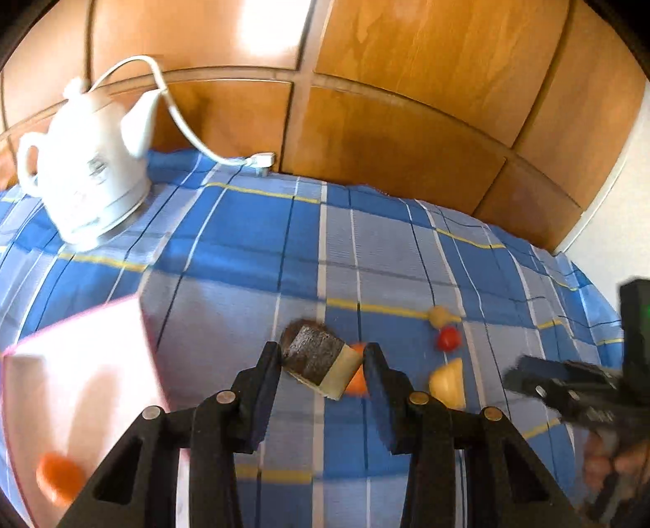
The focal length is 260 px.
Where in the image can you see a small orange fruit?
(57, 481)

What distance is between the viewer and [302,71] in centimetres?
27.9

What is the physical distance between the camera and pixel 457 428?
58mm

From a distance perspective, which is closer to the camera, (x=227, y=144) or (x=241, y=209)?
(x=241, y=209)

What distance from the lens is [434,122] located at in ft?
1.079

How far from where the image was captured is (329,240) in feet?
0.974

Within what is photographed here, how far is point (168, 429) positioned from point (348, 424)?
149 millimetres

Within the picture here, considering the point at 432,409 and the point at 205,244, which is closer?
the point at 432,409

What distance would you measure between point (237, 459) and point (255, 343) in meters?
0.095

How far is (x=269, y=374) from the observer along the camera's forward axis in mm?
87

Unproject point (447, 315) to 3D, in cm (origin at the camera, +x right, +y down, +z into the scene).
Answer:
(13.1, 5.3, 24.5)

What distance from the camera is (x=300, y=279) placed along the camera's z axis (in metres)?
0.248

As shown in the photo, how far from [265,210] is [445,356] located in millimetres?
265

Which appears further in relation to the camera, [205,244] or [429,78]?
[429,78]

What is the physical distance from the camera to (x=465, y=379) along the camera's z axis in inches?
8.43

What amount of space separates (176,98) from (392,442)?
0.449 m

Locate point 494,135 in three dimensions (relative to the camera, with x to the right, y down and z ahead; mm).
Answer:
(292, -229, 327)

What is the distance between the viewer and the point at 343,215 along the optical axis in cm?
33.4
